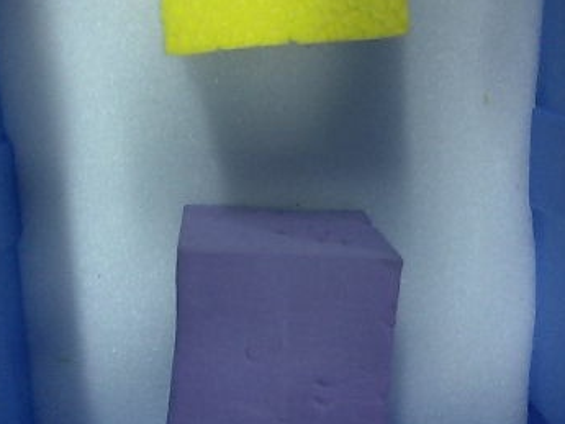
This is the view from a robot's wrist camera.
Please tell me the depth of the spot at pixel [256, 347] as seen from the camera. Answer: Approximately 19 cm
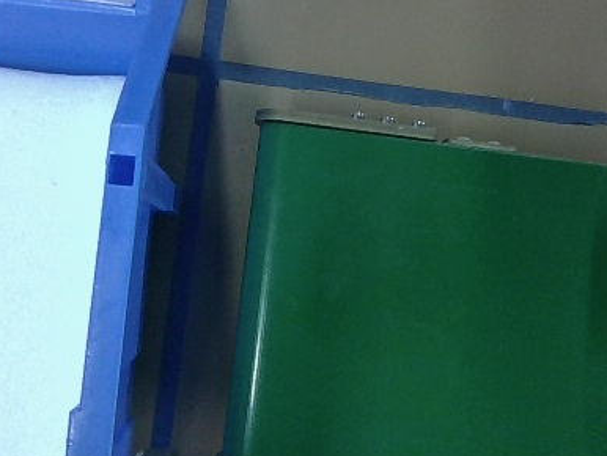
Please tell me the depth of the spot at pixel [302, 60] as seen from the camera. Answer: Approximately 39 cm
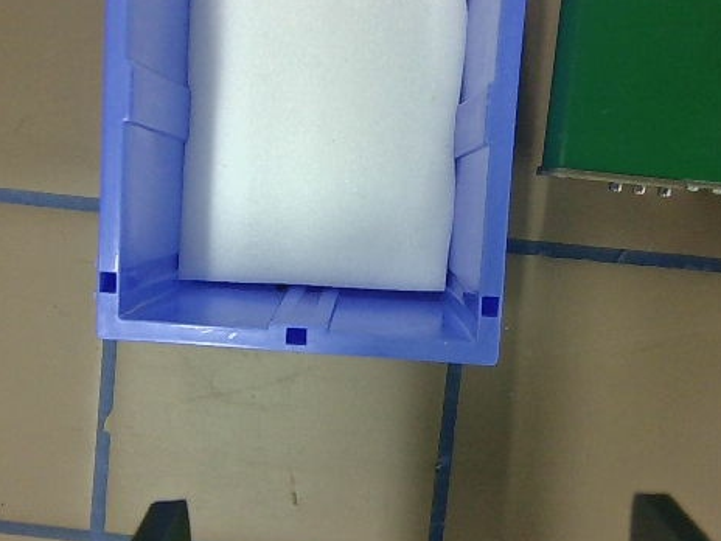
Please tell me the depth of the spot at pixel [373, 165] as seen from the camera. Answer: Approximately 45 cm
